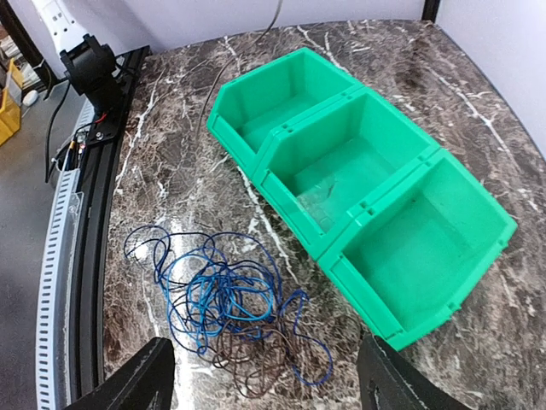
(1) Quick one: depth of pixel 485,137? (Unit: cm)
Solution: 37.0 cm.
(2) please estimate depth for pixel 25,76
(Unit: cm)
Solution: 67.0 cm.
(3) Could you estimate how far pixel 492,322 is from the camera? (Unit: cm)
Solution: 25.0 cm.
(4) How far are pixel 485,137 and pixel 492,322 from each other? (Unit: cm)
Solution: 28.7 cm.
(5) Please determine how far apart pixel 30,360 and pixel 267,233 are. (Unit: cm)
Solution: 38.5 cm.
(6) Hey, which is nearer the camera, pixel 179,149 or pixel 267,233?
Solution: Pixel 267,233.
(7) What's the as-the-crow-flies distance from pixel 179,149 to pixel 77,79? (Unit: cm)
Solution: 21.5 cm.
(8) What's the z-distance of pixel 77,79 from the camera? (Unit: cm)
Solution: 37.2 cm.
